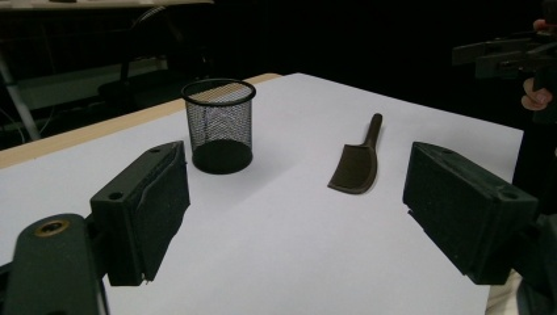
To drag a cursor across this photo from the handle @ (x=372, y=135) to the cup, which way would you move the mouse, left or right?
1: right 2: left
2
Consider two statements: the cup is to the right of the handle, and the cup is to the left of the handle. Which statement holds, the first claim or the second claim?
1: the first claim 2: the second claim
2
